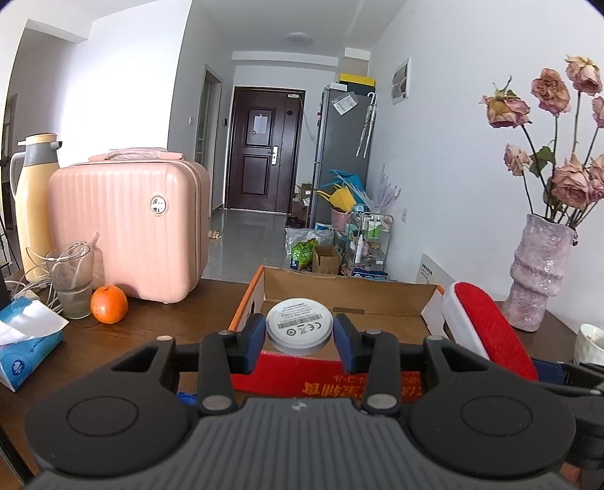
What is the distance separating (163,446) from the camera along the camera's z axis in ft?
0.134

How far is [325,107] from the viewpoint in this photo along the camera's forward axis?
2.609 meters

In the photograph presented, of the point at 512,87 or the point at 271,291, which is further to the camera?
the point at 512,87

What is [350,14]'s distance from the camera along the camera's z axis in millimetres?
2126

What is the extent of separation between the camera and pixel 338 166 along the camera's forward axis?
2829 mm

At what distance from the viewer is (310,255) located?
8.169 feet

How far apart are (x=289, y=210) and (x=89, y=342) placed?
14.530ft

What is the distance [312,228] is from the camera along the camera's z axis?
2838mm

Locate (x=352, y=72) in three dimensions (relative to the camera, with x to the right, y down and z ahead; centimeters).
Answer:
(66.4, -228.4, 303.3)

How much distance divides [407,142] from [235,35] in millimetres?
2937

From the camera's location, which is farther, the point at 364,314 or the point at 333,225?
the point at 333,225

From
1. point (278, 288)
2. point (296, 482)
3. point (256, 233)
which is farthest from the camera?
point (256, 233)

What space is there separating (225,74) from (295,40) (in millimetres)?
1166

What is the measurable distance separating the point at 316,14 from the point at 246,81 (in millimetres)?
1988

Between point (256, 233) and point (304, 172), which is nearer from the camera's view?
point (256, 233)

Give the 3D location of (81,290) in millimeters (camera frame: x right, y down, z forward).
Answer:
(-344, 62, 343)

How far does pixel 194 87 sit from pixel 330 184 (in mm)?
1855

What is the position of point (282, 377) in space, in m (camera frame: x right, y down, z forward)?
(-0.019, 0.131, 0.274)

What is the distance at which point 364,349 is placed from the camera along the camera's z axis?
99 millimetres

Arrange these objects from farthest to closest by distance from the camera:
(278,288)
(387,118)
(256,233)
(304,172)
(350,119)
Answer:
(304,172)
(256,233)
(350,119)
(387,118)
(278,288)

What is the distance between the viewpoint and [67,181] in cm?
33.6

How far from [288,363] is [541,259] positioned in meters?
0.505

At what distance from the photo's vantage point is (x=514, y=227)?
0.747 meters
